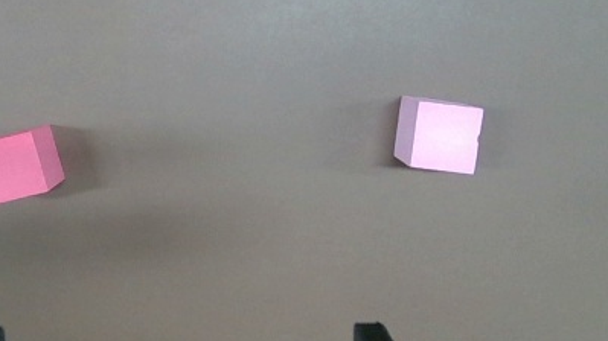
<question>After flipping this image so top swaps with bottom, is the purple block located at (439,131) on the left or right?</question>
<answer>right</answer>
<question>To blur out the purple block located at (439,131) for privacy, which half of the image should I blur, right or left?</question>
<answer>right</answer>
